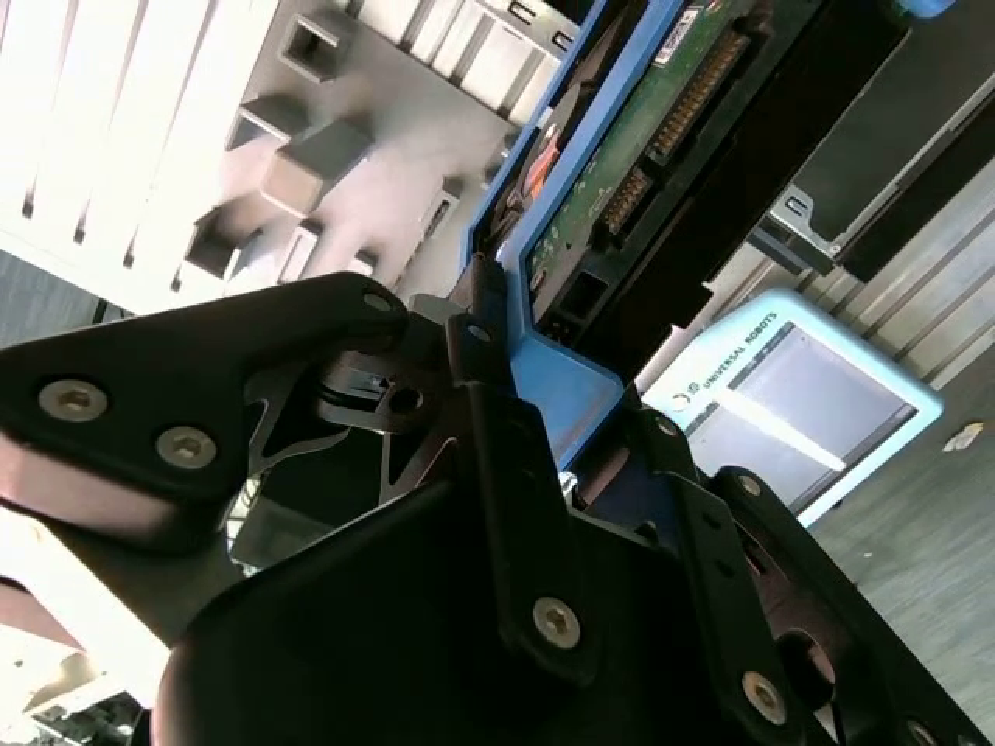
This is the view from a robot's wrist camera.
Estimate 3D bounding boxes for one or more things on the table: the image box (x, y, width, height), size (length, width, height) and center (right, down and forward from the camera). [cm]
gray metal block: [260, 121, 112, 97]; [3.2, 2.8, 14.7]; [-10.4, -13.5, 38.1] cm
gray metal block: [421, 177, 42, 65]; [4.5, 1.6, 3.2]; [-4.2, -12.2, 45.5] cm
gray metal block: [185, 207, 78, 74]; [4.5, 4.5, 4.6]; [-20.2, -10.1, 46.2] cm

